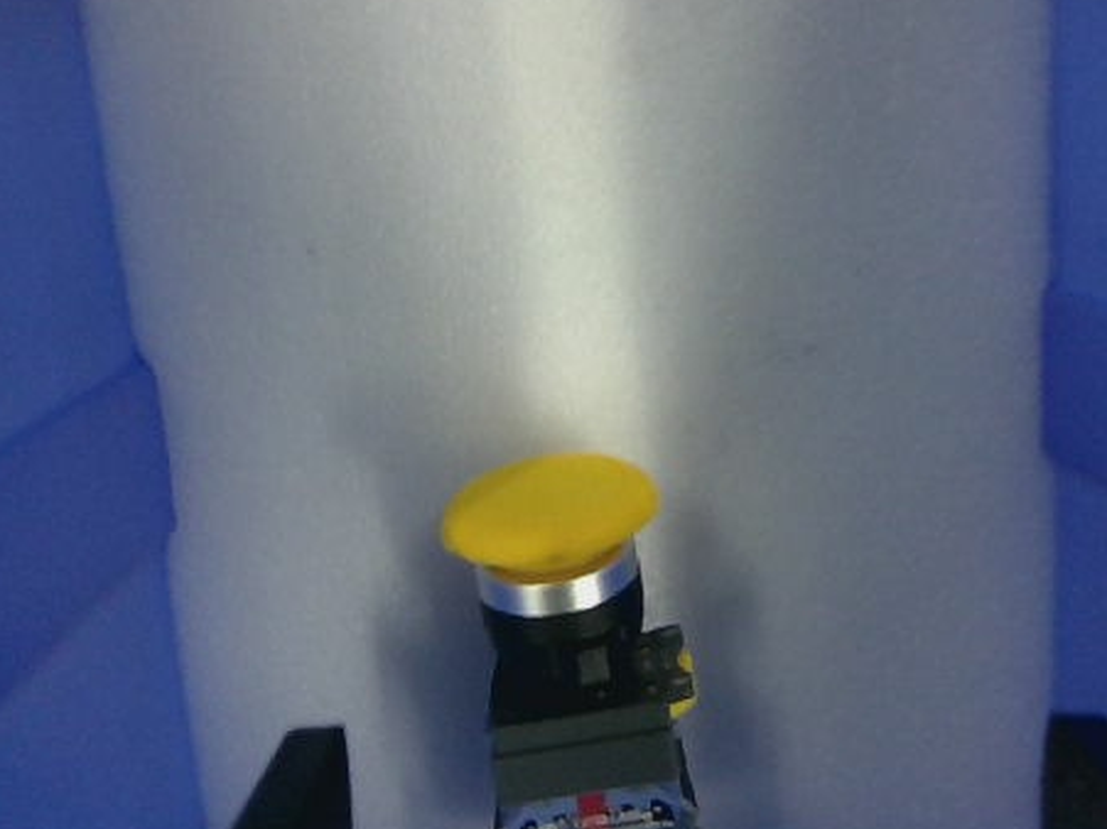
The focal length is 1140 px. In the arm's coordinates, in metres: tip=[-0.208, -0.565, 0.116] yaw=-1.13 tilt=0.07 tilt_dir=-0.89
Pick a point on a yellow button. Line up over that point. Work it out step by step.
Yellow button: at (548, 518)
Where the gripper would land: (655, 634)
Gap right in the image ≈ -0.018 m
Gap up in the image ≈ 0.022 m
Image right, in the arm's axes = (cos(yaw), sin(yaw)) = (cos(-1.13), sin(-1.13)) = (0.427, -0.904)
Image up, in the arm's axes = (-sin(yaw), cos(yaw)) = (0.904, 0.427)
Move = gap right × image right + gap up × image up = -0.018 × (0.427, -0.904) + 0.022 × (0.904, 0.427) = (0.012, 0.026) m
New position = tip + move = (-0.208, -0.565) + (0.012, 0.026) = (-0.196, -0.539) m
Length of the move = √(0.012² + 0.026²) = 0.029 m
Already lined up (within 0.02 m)? 0.029 ≥ 0.02, so no
